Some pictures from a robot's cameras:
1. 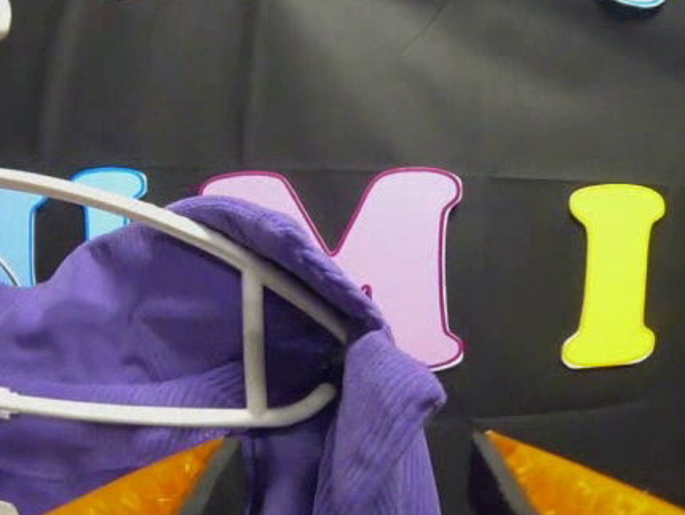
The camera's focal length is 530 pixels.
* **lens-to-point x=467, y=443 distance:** 25.4 inches
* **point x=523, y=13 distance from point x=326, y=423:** 28.2 inches
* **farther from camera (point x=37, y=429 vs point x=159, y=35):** Point x=159, y=35
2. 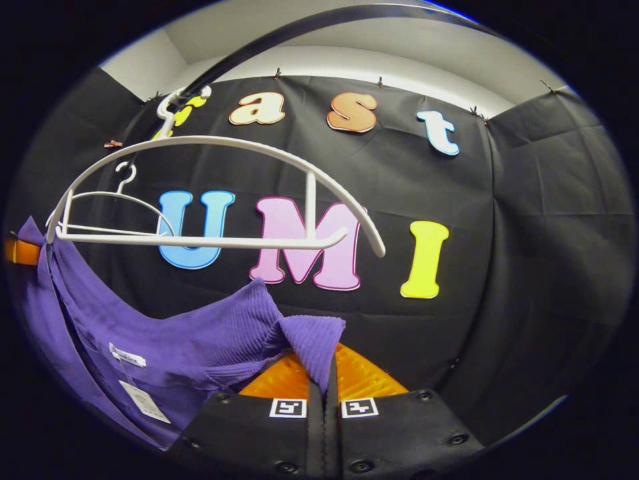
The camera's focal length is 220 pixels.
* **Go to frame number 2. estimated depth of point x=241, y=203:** 25.3 inches
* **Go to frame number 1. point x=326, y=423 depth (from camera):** 7.4 inches
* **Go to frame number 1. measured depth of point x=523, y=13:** 25.4 inches
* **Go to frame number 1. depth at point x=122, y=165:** 26.0 inches
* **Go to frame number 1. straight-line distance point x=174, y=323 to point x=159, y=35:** 25.7 inches
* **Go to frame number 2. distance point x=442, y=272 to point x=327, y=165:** 22.7 inches
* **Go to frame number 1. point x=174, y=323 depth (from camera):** 7.5 inches
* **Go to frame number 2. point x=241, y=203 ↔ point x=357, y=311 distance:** 21.1 inches
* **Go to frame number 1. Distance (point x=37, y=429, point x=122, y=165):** 22.3 inches
